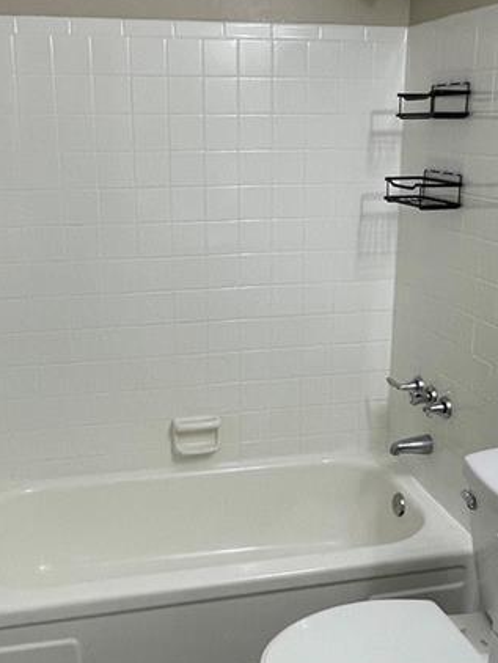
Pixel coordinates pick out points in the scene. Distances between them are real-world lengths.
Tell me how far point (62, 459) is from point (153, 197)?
3.00 ft

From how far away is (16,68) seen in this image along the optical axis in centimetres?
238

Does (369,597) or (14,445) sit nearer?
(369,597)

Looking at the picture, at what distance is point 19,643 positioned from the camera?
2.06 meters

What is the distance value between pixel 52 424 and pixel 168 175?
0.89 meters

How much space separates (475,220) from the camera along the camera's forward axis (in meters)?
2.16

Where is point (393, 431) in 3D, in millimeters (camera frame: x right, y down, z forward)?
(517, 357, 2864)

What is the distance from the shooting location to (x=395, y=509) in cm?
261

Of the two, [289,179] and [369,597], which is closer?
[369,597]

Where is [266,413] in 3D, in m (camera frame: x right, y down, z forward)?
(0.06, 0.29, 2.82)

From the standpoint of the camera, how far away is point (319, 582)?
7.17 feet

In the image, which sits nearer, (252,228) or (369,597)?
(369,597)

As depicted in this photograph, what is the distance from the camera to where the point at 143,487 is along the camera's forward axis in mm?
2722

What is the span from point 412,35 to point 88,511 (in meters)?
1.86

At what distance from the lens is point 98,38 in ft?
7.89

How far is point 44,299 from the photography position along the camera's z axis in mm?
2554

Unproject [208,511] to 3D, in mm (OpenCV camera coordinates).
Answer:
(-141, 623, 2784)

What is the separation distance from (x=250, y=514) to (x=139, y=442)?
18.4 inches

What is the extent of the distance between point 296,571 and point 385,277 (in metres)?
1.08

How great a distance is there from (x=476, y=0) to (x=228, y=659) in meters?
1.88

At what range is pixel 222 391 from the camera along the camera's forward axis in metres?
2.77
